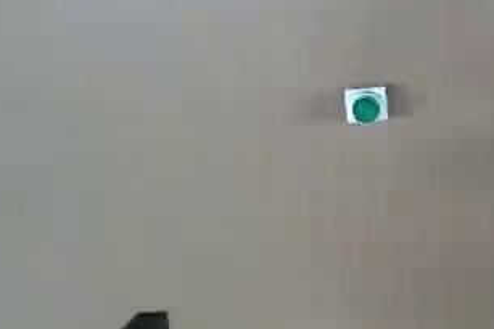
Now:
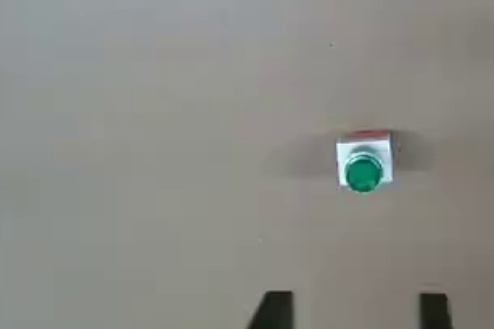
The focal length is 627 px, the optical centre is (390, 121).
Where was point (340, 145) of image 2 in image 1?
[347, 92]
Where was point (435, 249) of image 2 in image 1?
[423, 178]
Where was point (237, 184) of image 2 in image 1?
[268, 128]
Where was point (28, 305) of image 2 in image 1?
[104, 228]
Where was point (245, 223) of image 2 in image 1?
[274, 159]
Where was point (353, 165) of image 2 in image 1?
[357, 102]
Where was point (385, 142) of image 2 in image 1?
[382, 91]
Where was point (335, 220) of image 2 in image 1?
[344, 156]
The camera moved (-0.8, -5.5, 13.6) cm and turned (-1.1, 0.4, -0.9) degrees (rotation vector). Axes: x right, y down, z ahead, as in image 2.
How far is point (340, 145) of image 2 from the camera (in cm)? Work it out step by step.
In image 1: (347, 92)
Lens distortion: small
With the camera's turn undone = (347, 92) rotated by (1.1, -0.4, 0.9) degrees = (343, 79)
Shift in y = 79 - 145 = -66 px
Pixels from centre = 79 - 121 = -42 px
Depth = (focal length * move down - pixels from centre * move ahead) / shift = (627 * (-5.5) - (-42) * 13.6) / (-66) = (-3448.5 - (-571.2)) / (-66) = -2877.3 / (-66) = 43.6 cm
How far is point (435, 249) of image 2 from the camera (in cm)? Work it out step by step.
In image 1: (423, 178)
Lens distortion: small
With the camera's turn undone = (423, 178) rotated by (1.1, -0.4, 0.9) degrees = (418, 166)
Shift in y = 166 - 249 = -83 px
Pixels from centre = 166 - 121 = 45 px
Depth = (focal length * move down - pixels from centre * move ahead) / shift = (627 * (-5.5) - 45 * 13.6) / (-83) = (-3448.5 - 612) / (-83) = -4060.5 / (-83) = 48.9 cm
